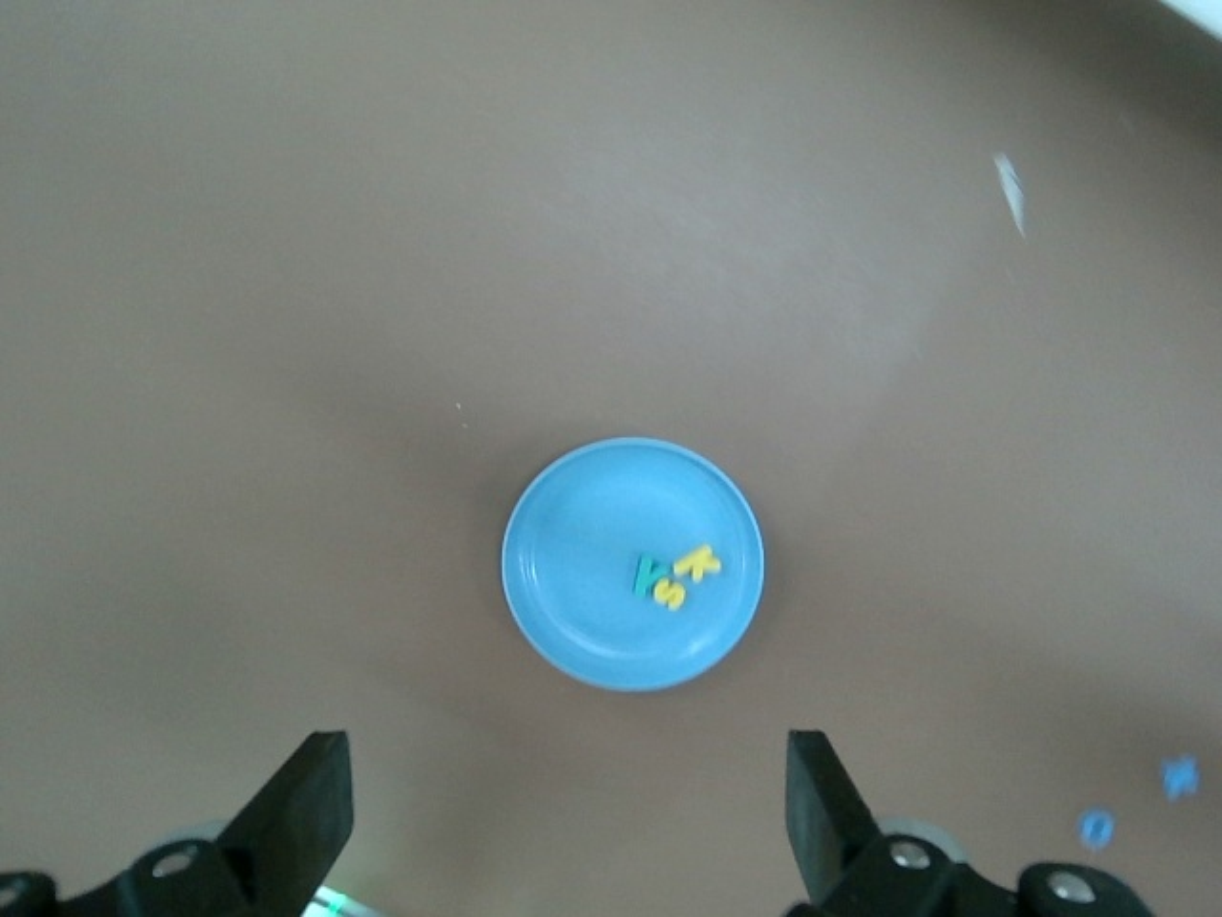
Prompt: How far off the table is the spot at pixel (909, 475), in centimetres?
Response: 0.0 centimetres.

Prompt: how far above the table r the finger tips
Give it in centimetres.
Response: 41.3 centimetres.

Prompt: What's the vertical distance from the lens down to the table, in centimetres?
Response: 56.2 centimetres.

